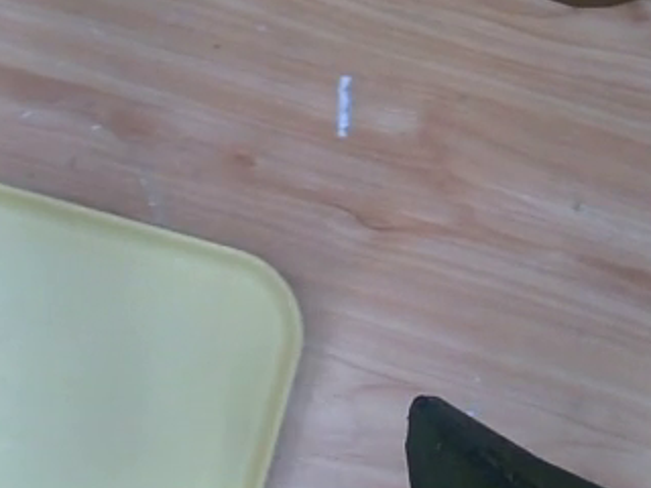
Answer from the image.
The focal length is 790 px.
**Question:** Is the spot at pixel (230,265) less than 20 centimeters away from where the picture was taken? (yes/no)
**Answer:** No.

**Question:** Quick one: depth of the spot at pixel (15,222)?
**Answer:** 31.2 centimeters or so.

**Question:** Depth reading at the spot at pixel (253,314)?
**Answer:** Somewhere near 32.1 centimeters.

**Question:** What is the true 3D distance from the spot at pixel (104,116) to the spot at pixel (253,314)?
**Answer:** They're about 10.3 centimeters apart.

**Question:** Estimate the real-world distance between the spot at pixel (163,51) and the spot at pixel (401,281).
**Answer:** About 13.9 centimeters.

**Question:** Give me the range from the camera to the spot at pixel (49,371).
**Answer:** Maybe 30.6 centimeters.

